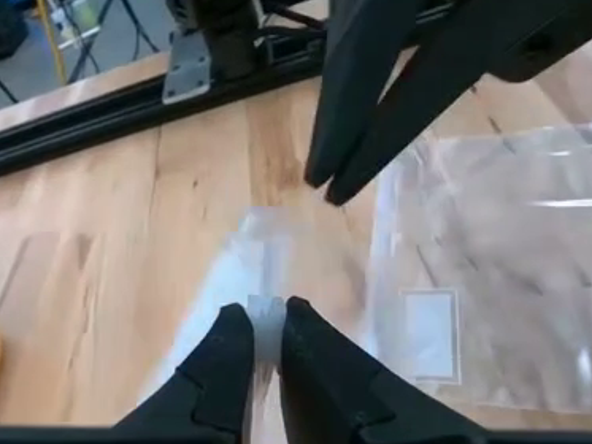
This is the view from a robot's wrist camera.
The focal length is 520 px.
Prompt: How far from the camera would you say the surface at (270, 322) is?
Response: The distance between the lens and the surface at (270, 322) is 99 mm.

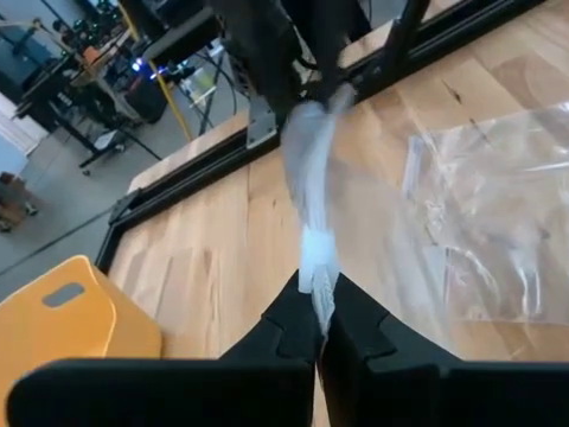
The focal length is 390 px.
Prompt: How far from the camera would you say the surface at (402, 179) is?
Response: The distance between the lens and the surface at (402, 179) is 375 mm.

